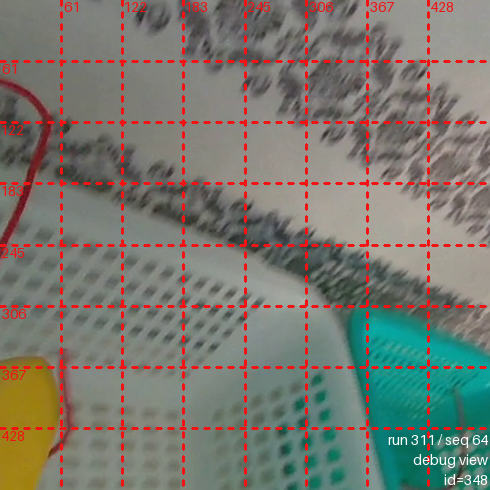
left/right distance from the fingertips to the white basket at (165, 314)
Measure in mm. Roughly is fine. The left-right offset of the white basket at (165, 314) with respect to the end effector is 85 millimetres to the left.
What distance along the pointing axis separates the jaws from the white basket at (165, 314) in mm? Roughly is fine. The approach-axis offset between the TCP and the white basket at (165, 314) is 162 millimetres.
